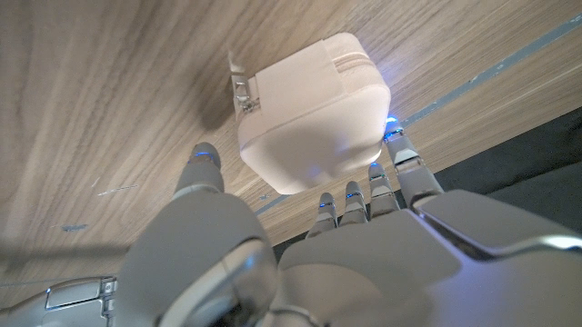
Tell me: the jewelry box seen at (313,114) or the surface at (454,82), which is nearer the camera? the jewelry box seen at (313,114)
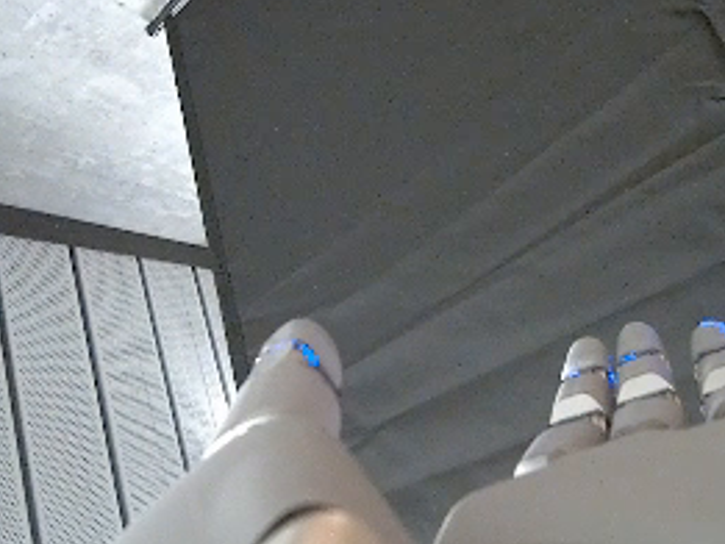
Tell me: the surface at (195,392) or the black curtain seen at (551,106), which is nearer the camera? the black curtain seen at (551,106)
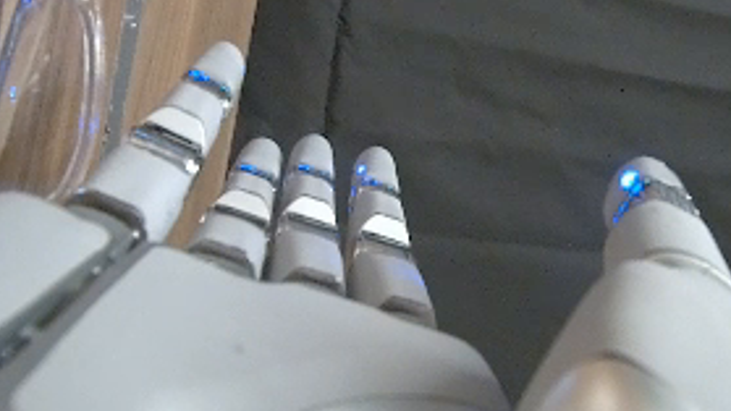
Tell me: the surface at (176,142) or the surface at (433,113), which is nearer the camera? the surface at (176,142)
